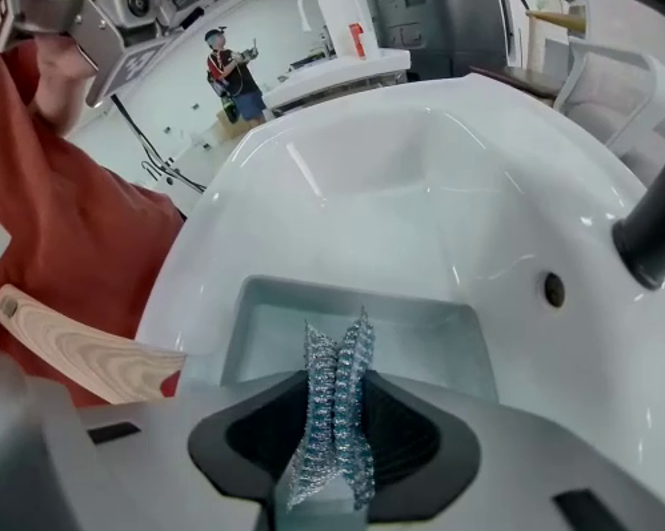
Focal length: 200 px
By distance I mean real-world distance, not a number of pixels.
From point <373, 167> to point <460, 304> it is 20.3 centimetres.
Of point <239, 246> and point <199, 352>, the one nearer the lens is point <199, 352>.
Looking through the camera, point <460, 304> is about 16.7 centimetres away.
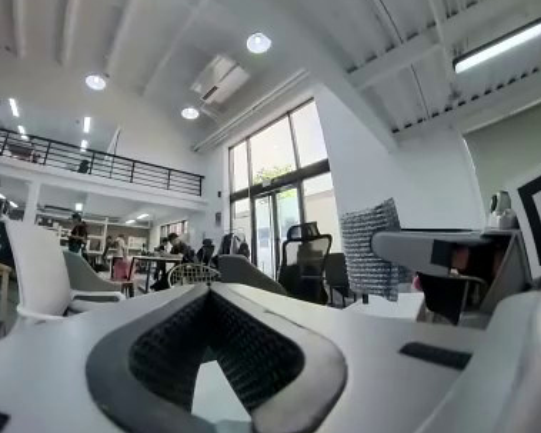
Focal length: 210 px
From point <14, 119> to point <310, 206> it is 813.1 centimetres.
Of point <157, 107> and point <92, 169>, the one nearer the lens is point <92, 169>.
Looking through the camera, point <310, 206> is about 496.1 centimetres away.
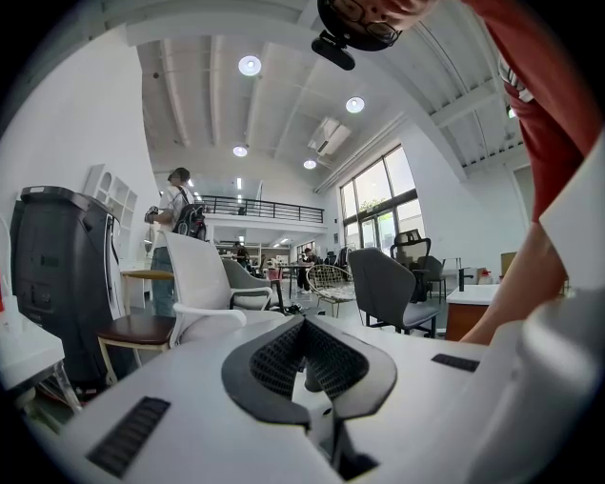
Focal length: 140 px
From point <392, 157> to point <327, 238> it is 435.8 centimetres.
Of point <380, 198> and point <327, 238>, the one nearer the lens is point <380, 198>.
Looking through the camera, point <350, 210> is about 595.4 centimetres away.
